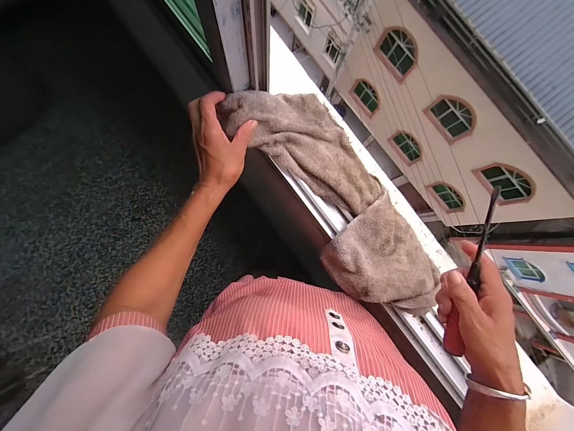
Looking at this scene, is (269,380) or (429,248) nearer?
(269,380)

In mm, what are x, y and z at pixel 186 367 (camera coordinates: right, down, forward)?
(-82, 124, 207)

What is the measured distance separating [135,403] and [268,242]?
3.540ft

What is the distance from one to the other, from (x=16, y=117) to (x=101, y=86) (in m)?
0.44

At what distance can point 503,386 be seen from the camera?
272mm

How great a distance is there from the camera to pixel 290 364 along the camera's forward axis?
21.1 cm

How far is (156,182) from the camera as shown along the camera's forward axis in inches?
48.75

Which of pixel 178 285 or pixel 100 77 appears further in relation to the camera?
pixel 100 77

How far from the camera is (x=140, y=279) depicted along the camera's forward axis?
1.069 ft

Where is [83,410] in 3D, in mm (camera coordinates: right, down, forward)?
(-139, 133, 174)

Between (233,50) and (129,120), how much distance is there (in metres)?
1.21

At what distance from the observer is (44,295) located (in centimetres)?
115.0

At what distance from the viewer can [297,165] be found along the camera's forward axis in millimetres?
424

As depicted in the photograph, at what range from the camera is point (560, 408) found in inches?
17.61

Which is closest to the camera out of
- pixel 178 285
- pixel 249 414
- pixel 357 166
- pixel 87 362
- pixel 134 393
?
pixel 249 414

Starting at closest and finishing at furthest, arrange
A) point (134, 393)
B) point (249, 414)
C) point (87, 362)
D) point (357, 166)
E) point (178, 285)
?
point (249, 414), point (134, 393), point (87, 362), point (178, 285), point (357, 166)

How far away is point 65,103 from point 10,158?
1.250ft

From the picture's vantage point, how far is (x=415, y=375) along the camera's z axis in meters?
0.30

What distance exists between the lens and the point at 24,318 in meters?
1.14

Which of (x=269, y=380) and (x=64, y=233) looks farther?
(x=64, y=233)

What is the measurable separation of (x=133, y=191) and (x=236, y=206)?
1.616 feet

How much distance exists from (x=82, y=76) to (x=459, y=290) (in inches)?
65.06

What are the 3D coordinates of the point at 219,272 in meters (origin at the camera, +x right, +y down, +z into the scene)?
(-0.332, 0.278, 1.256)
